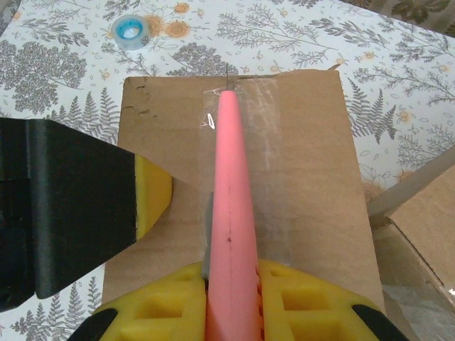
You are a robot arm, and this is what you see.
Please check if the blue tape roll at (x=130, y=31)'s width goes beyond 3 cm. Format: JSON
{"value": true}
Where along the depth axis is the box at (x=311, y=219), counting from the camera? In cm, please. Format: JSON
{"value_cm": 14.5}
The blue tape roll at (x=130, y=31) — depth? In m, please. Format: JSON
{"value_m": 0.381}
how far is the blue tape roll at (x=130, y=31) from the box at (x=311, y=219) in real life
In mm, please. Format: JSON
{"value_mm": 369}
